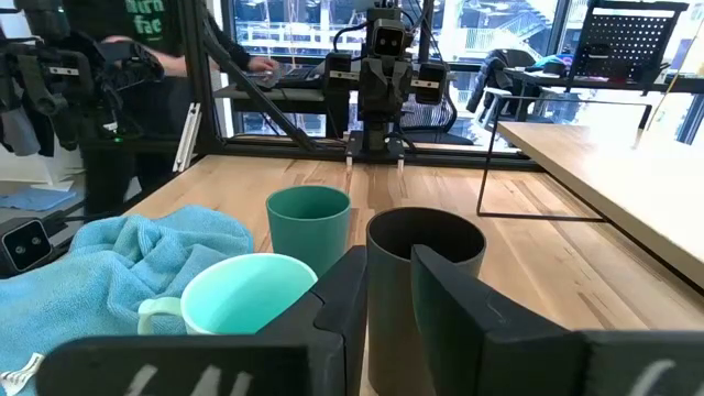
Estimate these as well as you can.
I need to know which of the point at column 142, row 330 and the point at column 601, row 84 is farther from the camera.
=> point at column 601, row 84
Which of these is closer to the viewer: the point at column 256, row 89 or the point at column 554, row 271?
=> point at column 554, row 271
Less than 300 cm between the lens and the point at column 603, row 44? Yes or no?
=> yes
